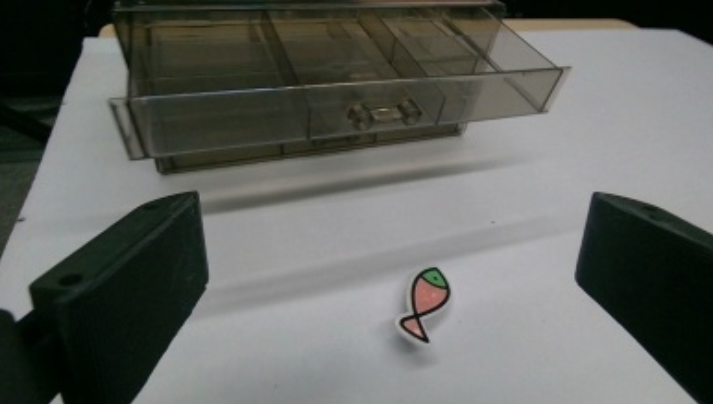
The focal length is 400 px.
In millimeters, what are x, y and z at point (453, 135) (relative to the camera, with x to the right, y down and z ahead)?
(80, -55, 330)

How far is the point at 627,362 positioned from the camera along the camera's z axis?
201 mm

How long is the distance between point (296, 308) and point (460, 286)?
0.302ft

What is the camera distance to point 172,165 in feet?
0.881

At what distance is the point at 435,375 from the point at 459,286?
0.180 ft

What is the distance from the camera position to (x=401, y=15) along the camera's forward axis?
24.7 centimetres

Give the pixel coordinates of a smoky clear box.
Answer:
(326, 71)

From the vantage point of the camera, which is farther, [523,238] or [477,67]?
[477,67]

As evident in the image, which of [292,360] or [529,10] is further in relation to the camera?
[529,10]

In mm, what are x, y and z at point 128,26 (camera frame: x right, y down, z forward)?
(-114, -88, 202)

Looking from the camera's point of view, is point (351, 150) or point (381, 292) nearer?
point (381, 292)

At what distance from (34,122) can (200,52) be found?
4.213 feet

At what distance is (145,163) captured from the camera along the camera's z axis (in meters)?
0.273

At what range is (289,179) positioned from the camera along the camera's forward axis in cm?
27.5

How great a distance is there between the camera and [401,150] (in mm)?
310

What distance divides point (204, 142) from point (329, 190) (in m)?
0.106

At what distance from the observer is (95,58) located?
14.37 inches

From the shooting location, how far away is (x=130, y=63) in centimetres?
20.4
